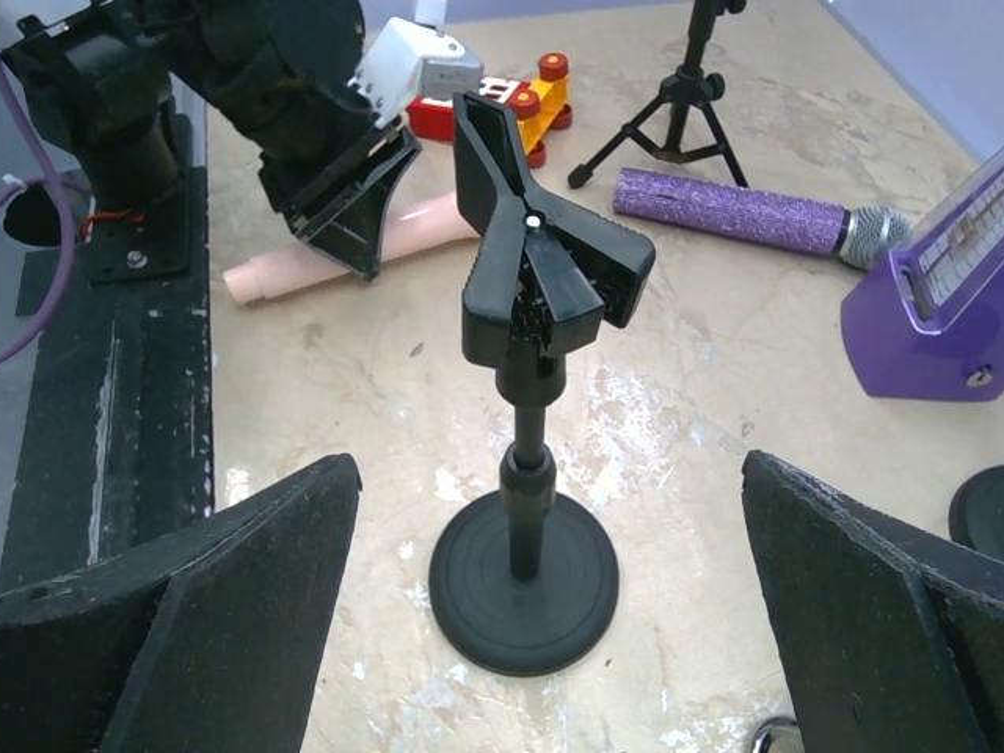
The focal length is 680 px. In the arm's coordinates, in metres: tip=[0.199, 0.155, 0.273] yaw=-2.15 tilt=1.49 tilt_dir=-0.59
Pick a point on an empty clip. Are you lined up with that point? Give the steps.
Empty clip: pixel (535, 265)
Going straight down, the gripper lands at: (521, 751)
Gap right in the picture ≈ -0.003 m
Gap up in the picture ≈ 0.058 m
Picture right, in the arm's axes = (cos(yaw), sin(yaw)) = (cos(-2.15), sin(-2.15)) = (-0.547, -0.837)
Picture up, in the arm's axes = (-sin(yaw), cos(yaw)) = (0.837, -0.547)
Move = gap right * picture right + gap up * picture up = -0.003 * (-0.547, -0.837) + 0.058 * (0.837, -0.547) = (0.050, -0.029) m
Goal = tip + move = (0.199, 0.155) + (0.050, -0.029) = (0.249, 0.126) m
Length of the move = sqrt(0.050^2 + (-0.029)^2) = 0.058 m
Lined up (within 0.02 m)? 0.058 >= 0.02, so no
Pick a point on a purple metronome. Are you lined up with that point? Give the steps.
Purple metronome: pixel (998, 265)
Going straight down, the gripper lands at: (521, 751)
Gap right in the picture ≈ 0.274 m
Gap up in the picture ≈ 0.234 m
Picture right, in the arm's axes = (cos(yaw), sin(yaw)) = (cos(-2.15), sin(-2.15)) = (-0.547, -0.837)
Picture up, in the arm's axes = (-sin(yaw), cos(yaw)) = (0.837, -0.547)
Move = gap right * picture right + gap up * picture up = 0.274 * (-0.547, -0.837) + 0.234 * (0.837, -0.547) = (0.046, -0.357) m
Goal = tip + move = (0.199, 0.155) + (0.046, -0.357) = (0.245, -0.202) m
Length of the move = sqrt(0.046^2 + (-0.357)^2) = 0.360 m
Lined up (within 0.02 m)? 0.360 >= 0.02, so no
